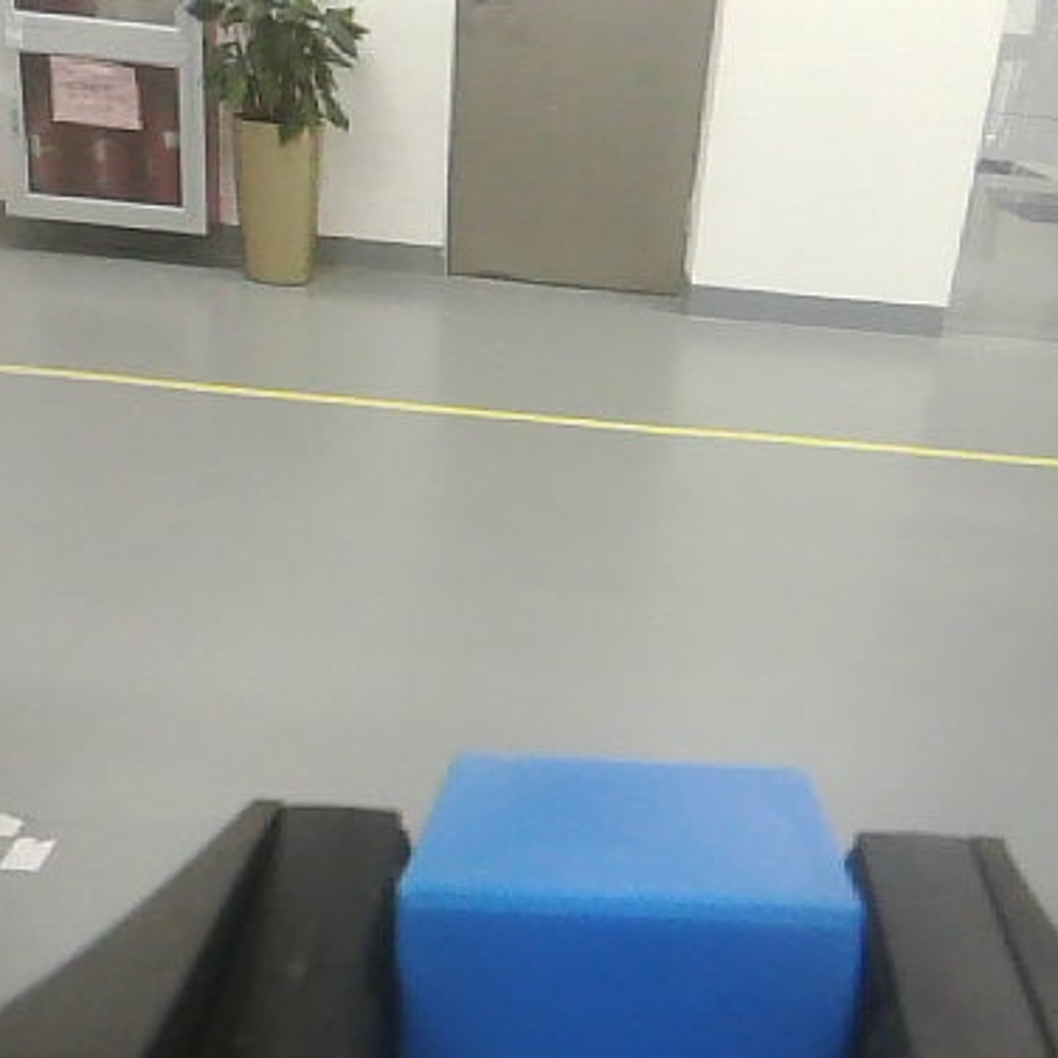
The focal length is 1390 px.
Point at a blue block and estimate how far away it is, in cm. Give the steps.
Location: (634, 935)
Endpoints: (402, 1029), (847, 1045)
Apparent size = sqrt((847 - 402)**2 + (1045 - 1029)**2) = 445 px
Physical size ~ 3.2 cm
Depth = focal length * physical size / apparent size = 1390 * 3.2 / 445 = 10.0 cm
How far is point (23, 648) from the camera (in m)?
2.19
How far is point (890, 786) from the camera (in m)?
2.06
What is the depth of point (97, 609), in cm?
233.4
